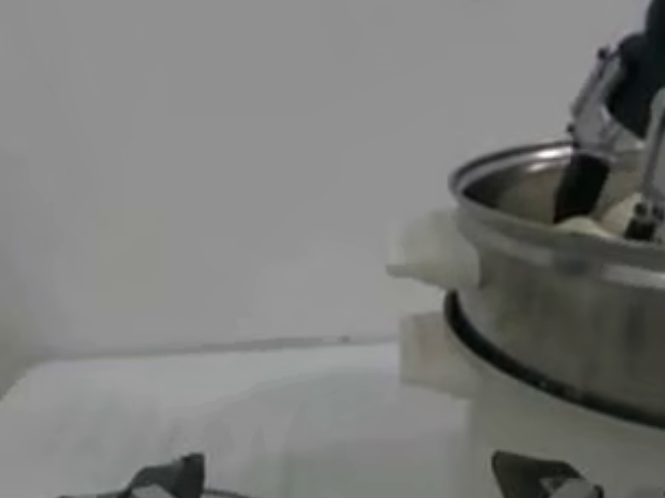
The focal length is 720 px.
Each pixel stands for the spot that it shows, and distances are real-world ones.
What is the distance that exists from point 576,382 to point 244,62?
46.7 centimetres

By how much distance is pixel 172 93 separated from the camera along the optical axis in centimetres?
67.3

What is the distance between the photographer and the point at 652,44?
34.2cm

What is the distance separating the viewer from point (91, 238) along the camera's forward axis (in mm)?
712

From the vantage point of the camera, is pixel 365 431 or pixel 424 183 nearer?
pixel 365 431

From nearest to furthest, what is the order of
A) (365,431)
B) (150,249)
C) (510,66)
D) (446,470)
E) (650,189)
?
(650,189), (446,470), (365,431), (510,66), (150,249)

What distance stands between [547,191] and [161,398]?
377 millimetres

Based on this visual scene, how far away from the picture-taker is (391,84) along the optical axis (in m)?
0.67

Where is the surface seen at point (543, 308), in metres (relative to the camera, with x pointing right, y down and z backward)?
(0.088, 0.025, -0.303)

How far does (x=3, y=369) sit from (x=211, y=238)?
274 mm

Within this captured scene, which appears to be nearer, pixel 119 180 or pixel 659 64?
pixel 659 64

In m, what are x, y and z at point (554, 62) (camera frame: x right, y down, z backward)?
(0.196, -0.164, -0.656)

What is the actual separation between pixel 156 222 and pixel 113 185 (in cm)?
5.5

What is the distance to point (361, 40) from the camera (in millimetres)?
656

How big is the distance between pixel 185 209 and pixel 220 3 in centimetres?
19.1

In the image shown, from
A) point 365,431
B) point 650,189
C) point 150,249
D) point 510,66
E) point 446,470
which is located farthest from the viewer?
point 150,249

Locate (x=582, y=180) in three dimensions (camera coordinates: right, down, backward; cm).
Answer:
(13.3, -3.6, -39.0)

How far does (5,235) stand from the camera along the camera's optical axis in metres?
0.71

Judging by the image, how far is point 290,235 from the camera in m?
0.70

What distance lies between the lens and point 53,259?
71.8 cm

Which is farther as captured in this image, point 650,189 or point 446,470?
point 446,470

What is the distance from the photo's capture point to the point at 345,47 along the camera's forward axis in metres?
0.66

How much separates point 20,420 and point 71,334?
0.14 m
